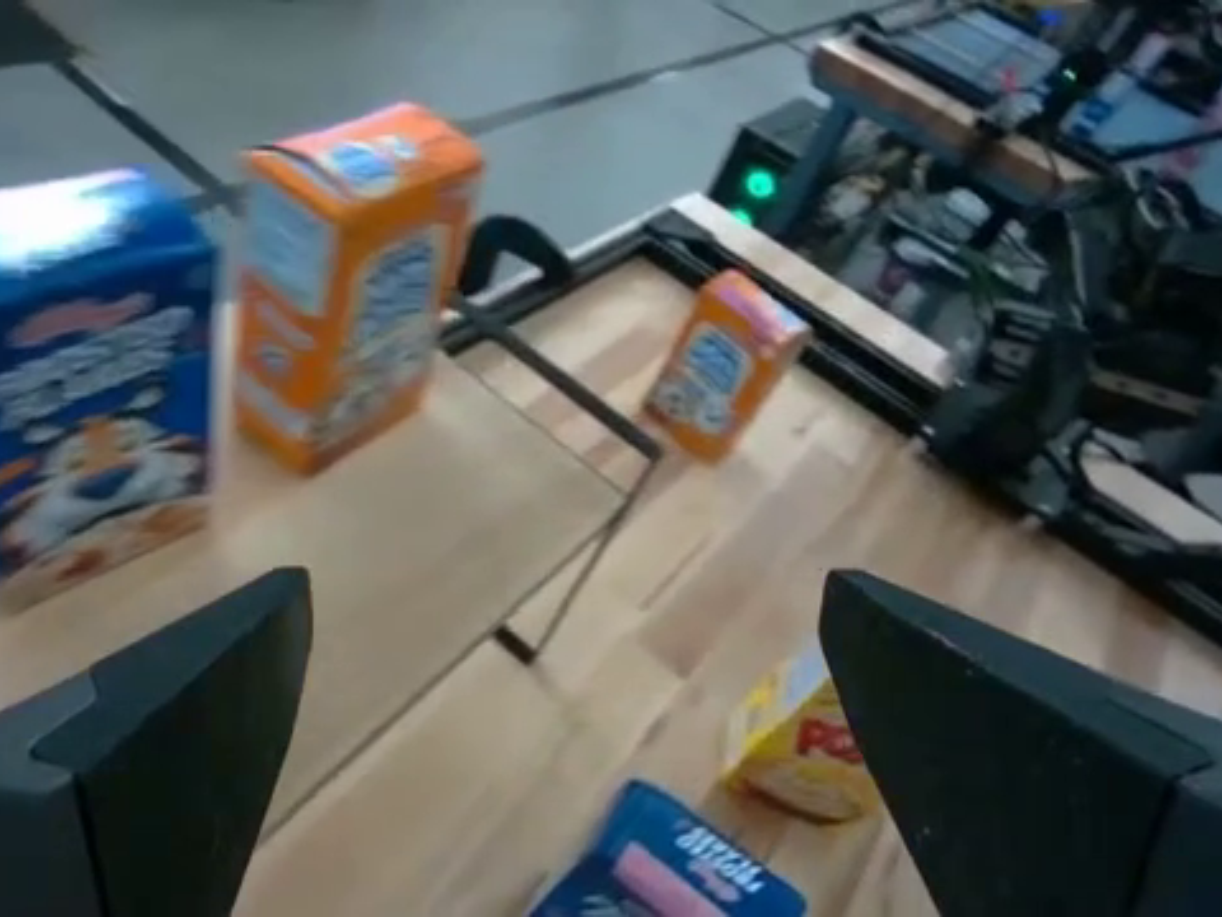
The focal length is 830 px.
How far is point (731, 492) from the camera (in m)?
0.62
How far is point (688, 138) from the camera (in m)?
3.26
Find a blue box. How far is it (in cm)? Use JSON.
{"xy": [47, 276], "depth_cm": 19.1}
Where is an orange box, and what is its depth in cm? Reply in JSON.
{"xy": [362, 187], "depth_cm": 24.7}
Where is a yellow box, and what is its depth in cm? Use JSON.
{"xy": [793, 750], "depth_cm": 41.5}
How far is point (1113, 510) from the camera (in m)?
0.70
